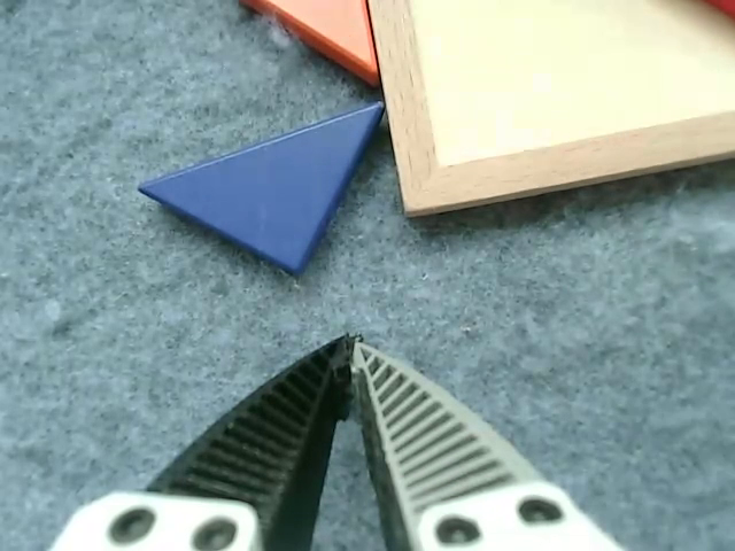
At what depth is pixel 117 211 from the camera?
5.60 inches

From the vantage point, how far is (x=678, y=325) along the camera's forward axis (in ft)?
0.415

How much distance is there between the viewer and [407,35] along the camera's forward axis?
0.423 ft

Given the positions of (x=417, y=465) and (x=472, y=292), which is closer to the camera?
(x=417, y=465)

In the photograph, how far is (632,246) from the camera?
12.9 centimetres

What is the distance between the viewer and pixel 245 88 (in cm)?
14.1

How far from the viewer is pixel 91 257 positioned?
14.2 cm

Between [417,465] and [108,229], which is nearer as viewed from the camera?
[417,465]

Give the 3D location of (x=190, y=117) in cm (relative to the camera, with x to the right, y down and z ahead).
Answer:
(-4.8, -4.3, 14.2)

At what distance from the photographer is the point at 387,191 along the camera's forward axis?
0.136 m

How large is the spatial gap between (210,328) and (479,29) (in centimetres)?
10.4

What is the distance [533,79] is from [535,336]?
6.5 cm

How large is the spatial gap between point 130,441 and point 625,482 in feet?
0.414

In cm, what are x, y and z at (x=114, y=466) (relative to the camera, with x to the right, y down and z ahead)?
(-6.7, 5.1, 13.8)

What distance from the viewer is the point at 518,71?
131 mm

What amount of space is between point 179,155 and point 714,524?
16.4cm

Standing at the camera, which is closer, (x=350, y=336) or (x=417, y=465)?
(x=417, y=465)

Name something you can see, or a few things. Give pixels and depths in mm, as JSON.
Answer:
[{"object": "dark blue triangle", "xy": [270, 189], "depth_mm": 128}]
